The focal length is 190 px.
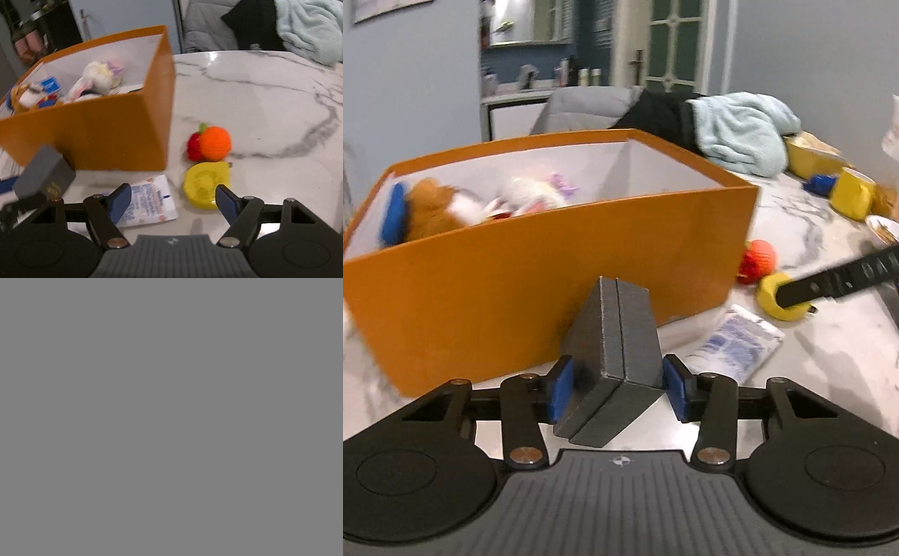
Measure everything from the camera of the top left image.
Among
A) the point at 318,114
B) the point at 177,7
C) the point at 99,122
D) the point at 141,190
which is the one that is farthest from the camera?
the point at 177,7

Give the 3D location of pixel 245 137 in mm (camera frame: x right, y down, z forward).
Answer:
(103, -3, 253)

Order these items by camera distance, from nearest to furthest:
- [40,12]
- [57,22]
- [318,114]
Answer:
[318,114], [40,12], [57,22]

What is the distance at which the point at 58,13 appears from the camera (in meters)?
2.145

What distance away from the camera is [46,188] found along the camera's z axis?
0.182 metres

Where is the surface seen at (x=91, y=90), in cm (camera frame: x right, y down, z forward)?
(-13.3, -8.1, 29.1)

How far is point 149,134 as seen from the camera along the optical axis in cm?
18.8

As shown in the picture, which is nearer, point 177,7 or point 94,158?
point 94,158

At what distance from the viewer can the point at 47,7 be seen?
1982 mm

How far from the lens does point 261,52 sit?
41.8cm

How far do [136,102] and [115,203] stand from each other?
0.088m

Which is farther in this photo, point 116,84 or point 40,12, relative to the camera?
point 40,12

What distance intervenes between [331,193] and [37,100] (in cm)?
44.0

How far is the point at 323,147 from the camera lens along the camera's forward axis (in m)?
0.217

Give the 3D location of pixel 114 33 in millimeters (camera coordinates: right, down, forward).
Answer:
(-544, -1001, 1550)

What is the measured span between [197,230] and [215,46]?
0.760 meters

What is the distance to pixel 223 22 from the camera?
2.154 ft

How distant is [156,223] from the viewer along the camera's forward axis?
0.641 ft

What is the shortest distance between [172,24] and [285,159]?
5.590 feet

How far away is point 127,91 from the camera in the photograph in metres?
0.367

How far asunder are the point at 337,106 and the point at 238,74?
0.722 ft

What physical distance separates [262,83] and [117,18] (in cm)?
163.3
